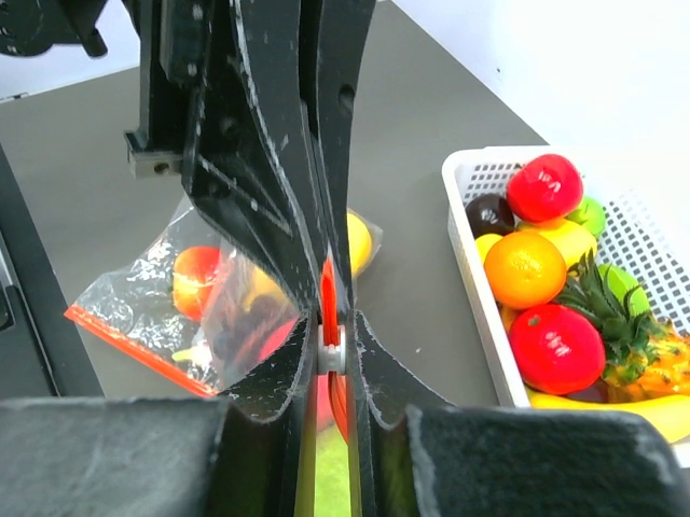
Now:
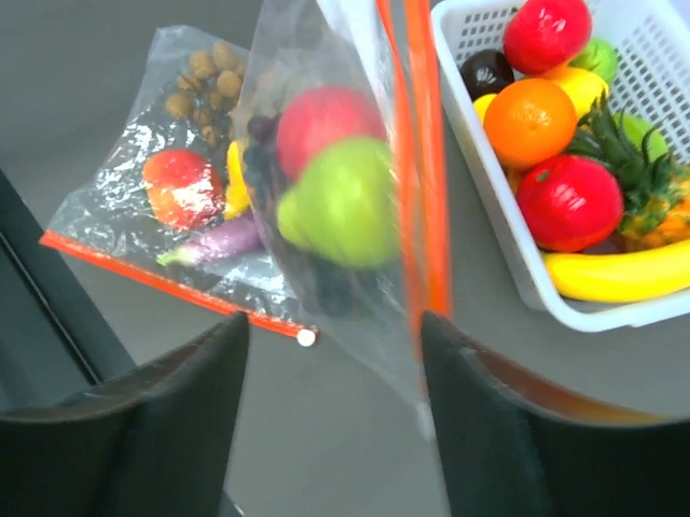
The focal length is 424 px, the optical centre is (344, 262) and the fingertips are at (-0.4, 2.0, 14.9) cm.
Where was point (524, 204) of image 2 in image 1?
[515, 342]
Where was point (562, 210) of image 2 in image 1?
[549, 356]
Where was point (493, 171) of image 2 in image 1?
[489, 308]
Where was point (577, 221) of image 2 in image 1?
[562, 368]
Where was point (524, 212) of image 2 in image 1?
[514, 350]
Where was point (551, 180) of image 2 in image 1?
[541, 326]
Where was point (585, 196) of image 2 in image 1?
[571, 346]
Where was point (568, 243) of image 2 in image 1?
[554, 387]
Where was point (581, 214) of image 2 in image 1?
[566, 362]
